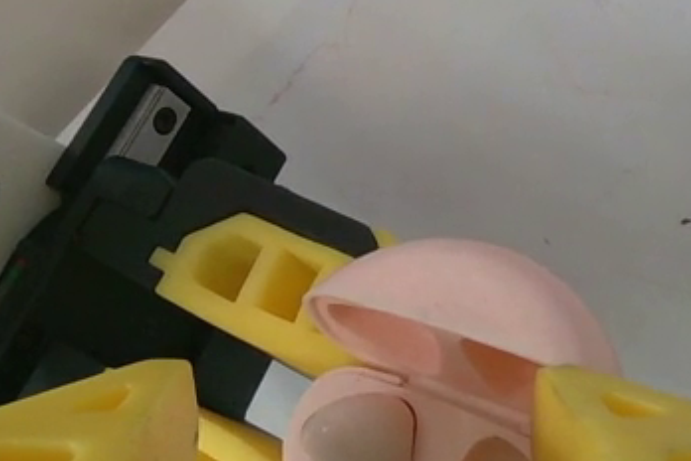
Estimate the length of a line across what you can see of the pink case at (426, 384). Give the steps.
Real size: about 2.9 cm
Opposite edges: (318, 287), (486, 438)
Apparent size = sqrt((486 - 318)^2 + (438 - 287)^2) = 226 px
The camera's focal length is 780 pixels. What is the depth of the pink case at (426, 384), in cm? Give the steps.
Distance = focal length * real size / apparent size = 780 * 2.9 / 226 = 10.0 cm
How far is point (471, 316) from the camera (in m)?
0.10
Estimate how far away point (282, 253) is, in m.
0.13
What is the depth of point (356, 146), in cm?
41.6
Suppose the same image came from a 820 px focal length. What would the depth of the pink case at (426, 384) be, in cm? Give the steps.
Distance = focal length * real size / apparent size = 820 * 2.9 / 226 = 10.5 cm
